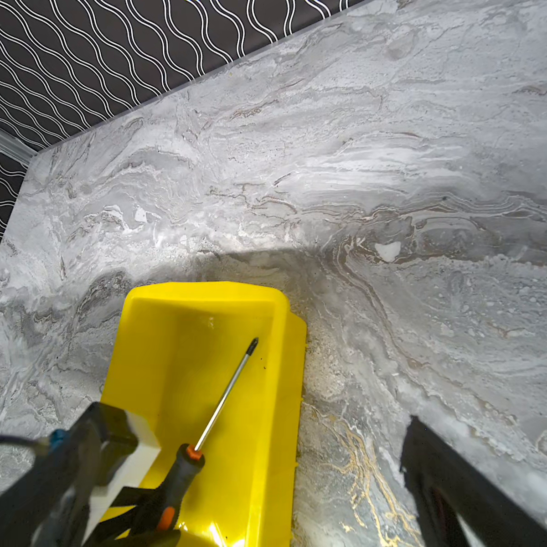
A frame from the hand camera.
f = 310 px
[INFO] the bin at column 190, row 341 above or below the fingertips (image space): above
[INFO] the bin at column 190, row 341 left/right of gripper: left
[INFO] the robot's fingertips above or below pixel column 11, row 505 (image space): above
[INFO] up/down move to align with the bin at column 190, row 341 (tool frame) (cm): 13.8 down
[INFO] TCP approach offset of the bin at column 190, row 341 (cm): 21.1
